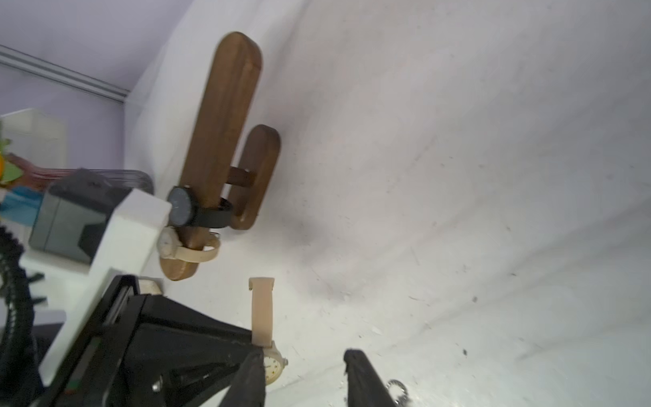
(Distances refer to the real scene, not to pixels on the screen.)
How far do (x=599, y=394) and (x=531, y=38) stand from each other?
19.6 cm

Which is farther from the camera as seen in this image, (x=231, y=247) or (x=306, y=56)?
(x=231, y=247)

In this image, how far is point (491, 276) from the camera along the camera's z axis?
0.188 metres

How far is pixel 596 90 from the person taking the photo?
168 millimetres

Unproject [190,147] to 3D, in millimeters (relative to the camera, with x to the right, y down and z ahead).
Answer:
(-144, -55, 277)

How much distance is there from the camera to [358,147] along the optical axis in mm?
257

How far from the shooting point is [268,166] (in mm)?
317

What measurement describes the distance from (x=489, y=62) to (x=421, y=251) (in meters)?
0.133

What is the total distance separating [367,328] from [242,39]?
26.6cm

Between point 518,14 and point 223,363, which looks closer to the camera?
point 223,363

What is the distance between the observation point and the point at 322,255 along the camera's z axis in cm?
27.1

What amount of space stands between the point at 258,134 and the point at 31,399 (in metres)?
0.268

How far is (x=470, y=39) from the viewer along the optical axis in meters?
0.208

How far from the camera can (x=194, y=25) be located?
0.486m

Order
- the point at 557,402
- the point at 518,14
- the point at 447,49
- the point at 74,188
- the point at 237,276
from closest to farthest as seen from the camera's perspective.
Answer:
1. the point at 74,188
2. the point at 557,402
3. the point at 518,14
4. the point at 447,49
5. the point at 237,276

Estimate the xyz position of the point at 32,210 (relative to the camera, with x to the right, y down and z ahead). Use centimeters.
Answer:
(-13.1, 0.3, 10.9)

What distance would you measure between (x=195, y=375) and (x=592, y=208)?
0.831 feet

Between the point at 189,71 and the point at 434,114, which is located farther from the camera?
the point at 189,71

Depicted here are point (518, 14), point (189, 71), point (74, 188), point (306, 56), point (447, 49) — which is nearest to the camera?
point (74, 188)

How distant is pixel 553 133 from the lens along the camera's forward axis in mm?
177

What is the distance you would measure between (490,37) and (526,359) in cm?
19.8

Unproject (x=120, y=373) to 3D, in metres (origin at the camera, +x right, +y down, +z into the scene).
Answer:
(-0.104, 0.080, 0.126)

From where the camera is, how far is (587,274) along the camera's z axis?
0.533 feet
